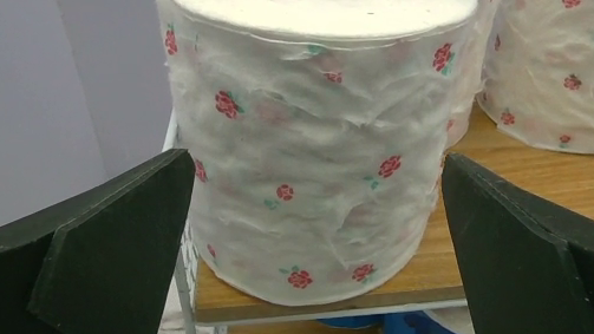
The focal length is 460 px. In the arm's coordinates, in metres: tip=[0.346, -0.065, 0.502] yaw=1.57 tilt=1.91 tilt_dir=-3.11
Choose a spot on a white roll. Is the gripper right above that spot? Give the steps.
White roll: pixel (314, 72)
Going straight down, the gripper lands at: (309, 165)
Gap right in the picture ≈ 0.000 m
Gap up in the picture ≈ -0.001 m
Picture right, in the arm's axes = (cos(yaw), sin(yaw)) = (cos(1.57), sin(1.57)) = (0.001, 1.000)
Picture up, in the arm's axes = (-sin(yaw), cos(yaw)) = (-1.000, 0.001)
Move = gap right * picture right + gap up * picture up = 0.000 * (0.001, 1.000) + (-0.001) * (-1.000, 0.001) = (0.001, 0.000) m
New position = tip + move = (0.346, -0.065) + (0.001, 0.000) = (0.347, -0.065) m
Length of the move = sqrt(0.001^2 + 0.000^2) = 0.001 m
Lined up (within 0.02 m)? 0.001 < 0.02, so yes
